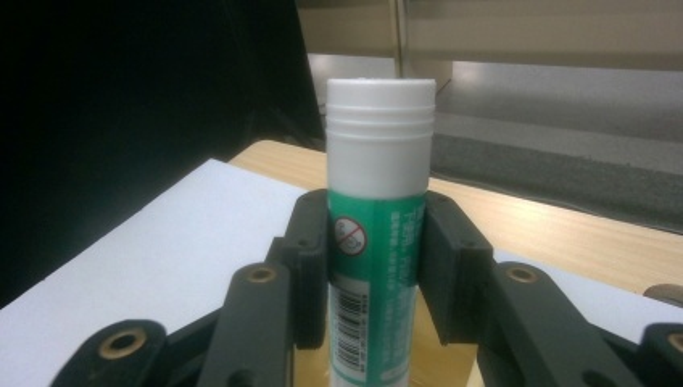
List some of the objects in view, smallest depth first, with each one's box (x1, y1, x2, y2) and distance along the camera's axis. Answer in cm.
white paper sheet: [495, 250, 683, 343], 25.1 cm
white paper sheet: [0, 161, 303, 387], 37.2 cm

